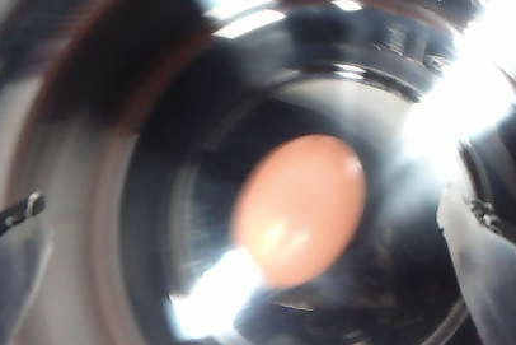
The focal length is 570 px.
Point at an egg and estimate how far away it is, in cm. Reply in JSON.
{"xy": [299, 204], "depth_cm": 20.3}
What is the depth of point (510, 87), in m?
0.22
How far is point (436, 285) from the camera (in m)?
0.24
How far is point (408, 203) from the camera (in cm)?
25.6
